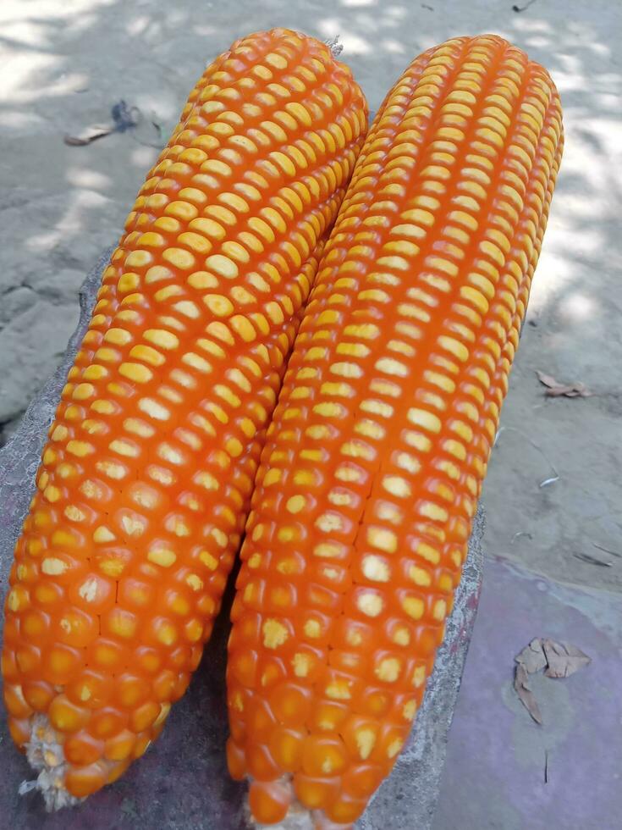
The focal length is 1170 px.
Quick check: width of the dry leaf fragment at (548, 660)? 0.016 metres
